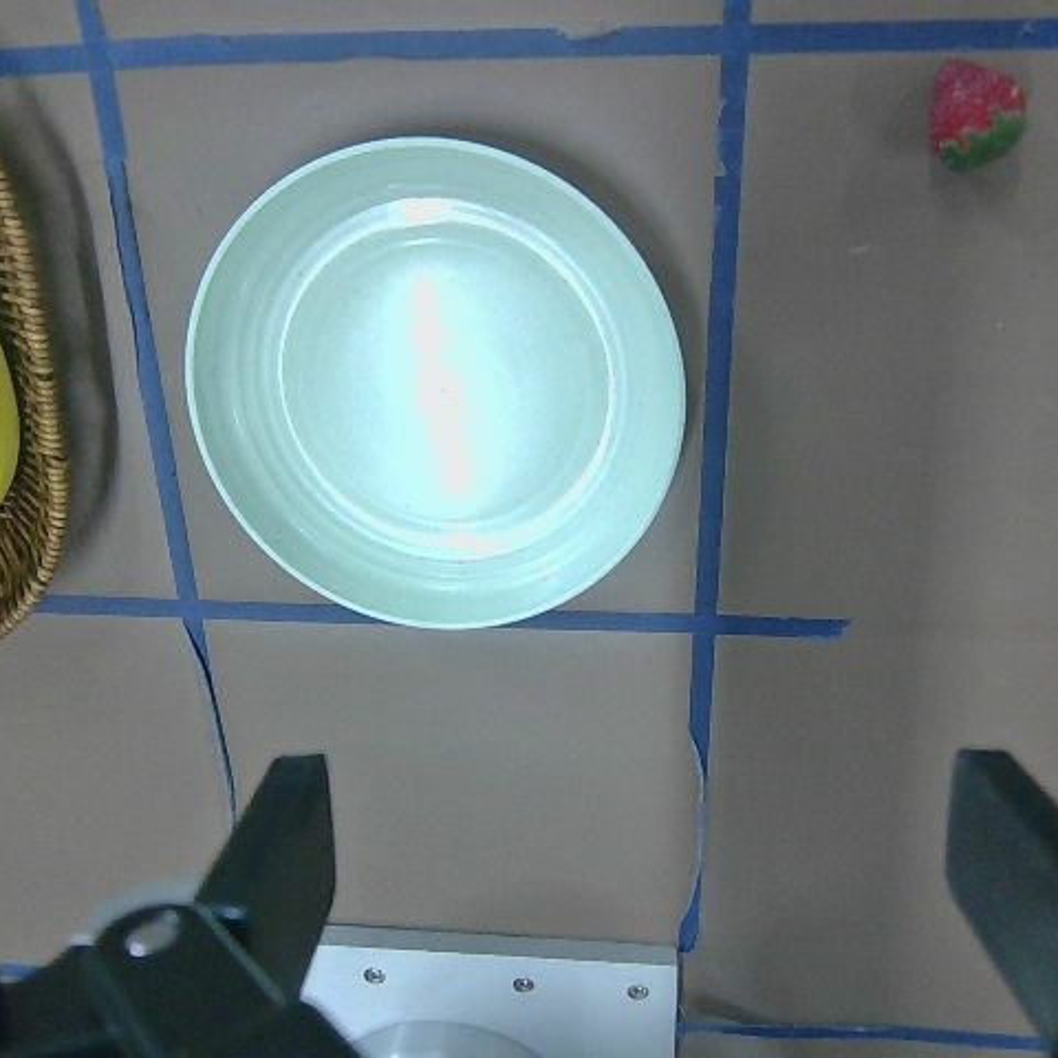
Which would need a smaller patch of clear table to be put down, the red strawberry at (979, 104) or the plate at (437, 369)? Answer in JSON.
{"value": "the red strawberry"}

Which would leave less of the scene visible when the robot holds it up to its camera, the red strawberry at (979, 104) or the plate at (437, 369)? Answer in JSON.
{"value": "the plate"}

